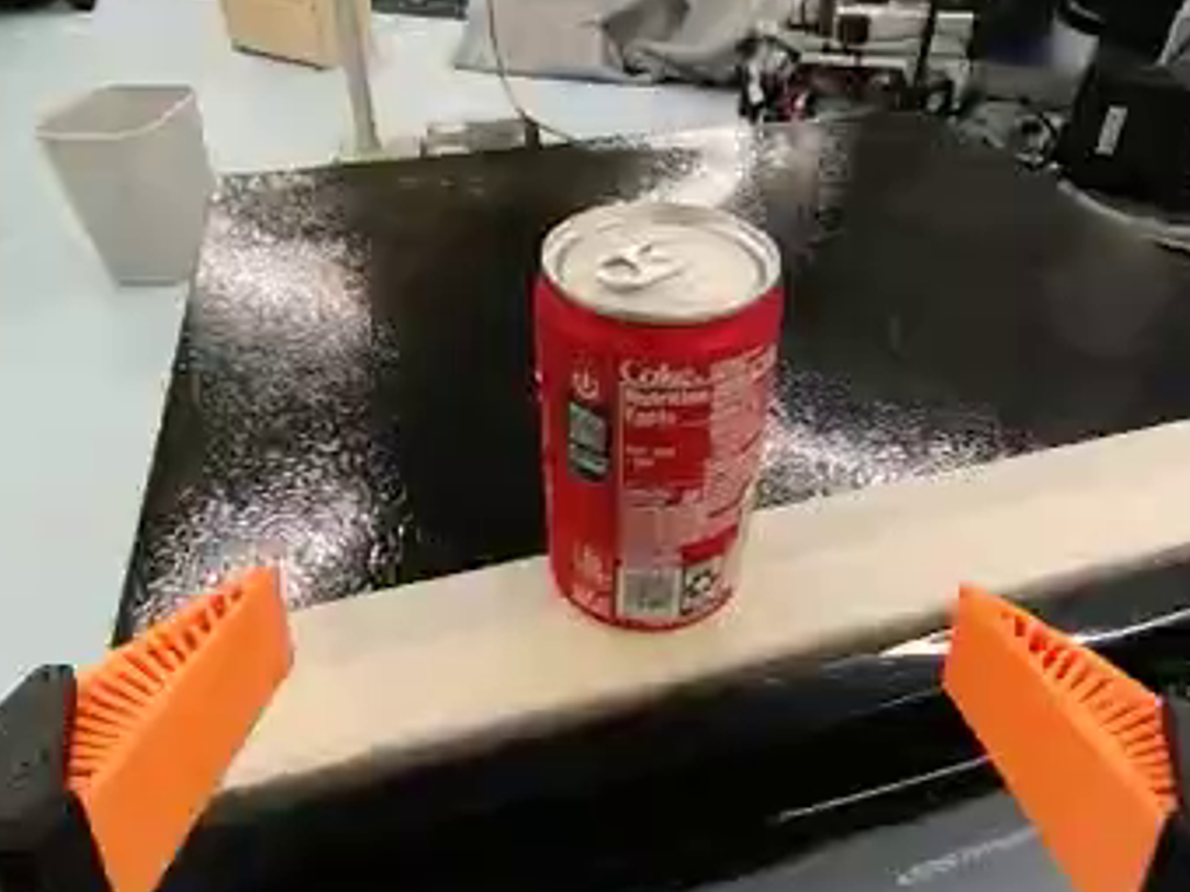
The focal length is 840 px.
From this photo, how wide is the can at 659,292? Roughly is fine. Answer: 5cm
How far away from the viewer does the can at 659,292 sit? Roughly is fine. Answer: 18cm
The length of the can at 659,292 is what? Roughly is fine. Answer: 11cm
